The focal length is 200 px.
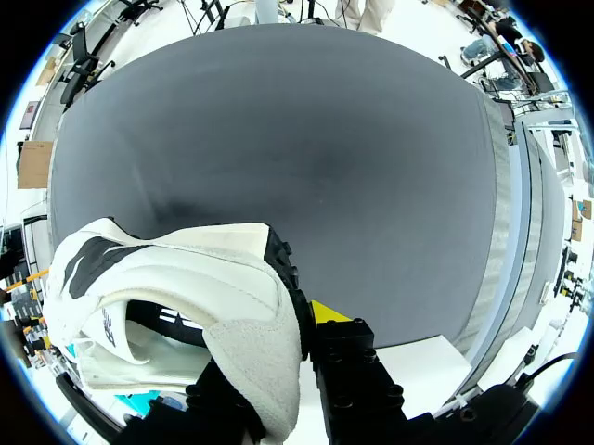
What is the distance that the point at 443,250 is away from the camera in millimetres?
303

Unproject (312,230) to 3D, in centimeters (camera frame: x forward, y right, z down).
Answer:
(29.5, 2.5, 0.5)

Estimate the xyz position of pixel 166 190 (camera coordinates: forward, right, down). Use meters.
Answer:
(0.284, -0.224, -0.064)

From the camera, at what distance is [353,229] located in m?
0.295

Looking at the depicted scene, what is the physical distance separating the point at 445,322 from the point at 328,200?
16.40 inches

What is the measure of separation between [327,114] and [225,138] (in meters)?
0.164

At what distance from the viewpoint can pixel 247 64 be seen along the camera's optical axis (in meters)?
0.254

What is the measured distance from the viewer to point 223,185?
0.933 ft

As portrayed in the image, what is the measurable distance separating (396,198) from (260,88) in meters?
0.292

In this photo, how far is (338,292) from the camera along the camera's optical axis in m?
0.309

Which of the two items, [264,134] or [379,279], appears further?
[379,279]

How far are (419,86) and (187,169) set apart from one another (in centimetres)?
47.3

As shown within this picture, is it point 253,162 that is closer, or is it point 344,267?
point 253,162

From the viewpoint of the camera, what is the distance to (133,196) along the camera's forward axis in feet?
0.929

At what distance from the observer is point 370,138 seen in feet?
0.907

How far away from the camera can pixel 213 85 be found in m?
0.259
